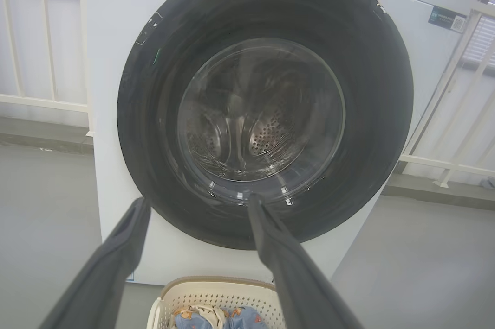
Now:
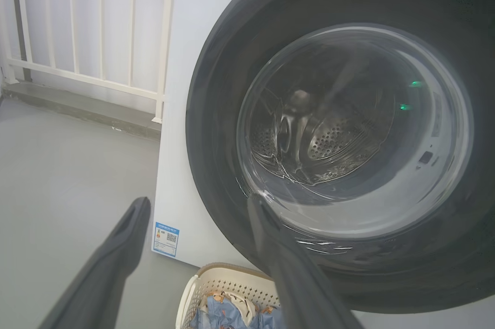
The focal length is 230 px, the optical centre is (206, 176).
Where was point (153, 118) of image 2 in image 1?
[88, 132]
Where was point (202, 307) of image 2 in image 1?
[171, 328]
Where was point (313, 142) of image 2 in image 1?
[252, 140]
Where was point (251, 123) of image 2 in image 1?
[191, 129]
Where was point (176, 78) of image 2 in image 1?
[102, 90]
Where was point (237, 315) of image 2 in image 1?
[208, 327]
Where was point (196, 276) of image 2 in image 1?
[159, 298]
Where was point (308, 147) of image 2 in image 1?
[248, 145]
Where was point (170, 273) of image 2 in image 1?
[131, 299]
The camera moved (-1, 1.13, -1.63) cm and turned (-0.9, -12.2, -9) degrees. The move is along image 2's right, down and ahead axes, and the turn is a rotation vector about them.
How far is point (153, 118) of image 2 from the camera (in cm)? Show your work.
In image 1: (88, 132)
Lens distortion: small
Corrected for the turn = (88, 132) rotated by (0.9, 12.2, 9) degrees = (152, 119)
Shift in x = 152 - 153 = -1 px, too small to triangulate
Depth by eye ≈ 143.6 cm
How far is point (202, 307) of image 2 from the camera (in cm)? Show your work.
In image 1: (171, 328)
Lens distortion: small
Corrected for the turn = (171, 328) rotated by (0.9, 12.2, 9) degrees = (198, 317)
Shift in y = 317 - 307 = 10 px
Pixels from centre = 317 - 176 = 141 px
Depth = (focal length * move down - pixels from centre * move ahead) / shift = (230 * 1.13 - 141 * (-1.63)) / 10 = (259.9 - (-229.83)) / 10 = 489.73 / 10 = 49.0 cm
